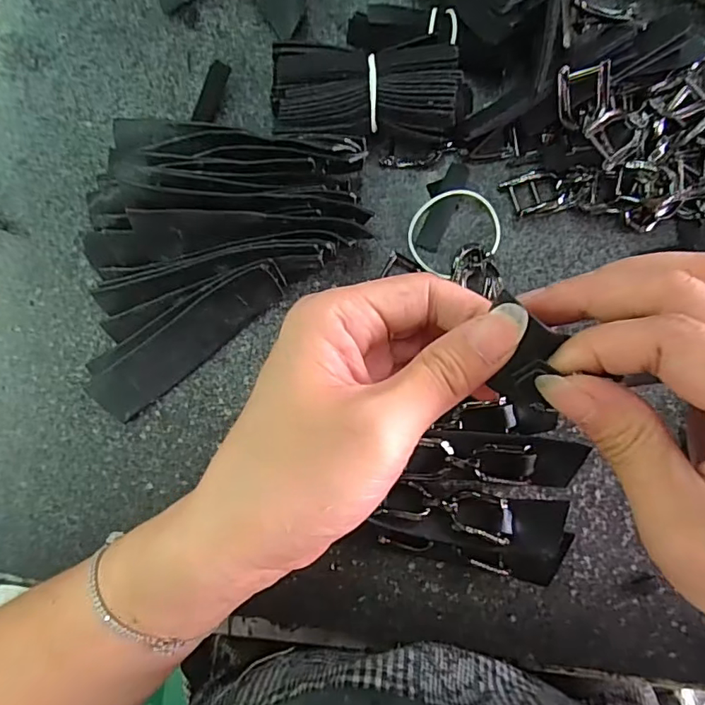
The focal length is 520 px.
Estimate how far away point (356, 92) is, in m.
0.25
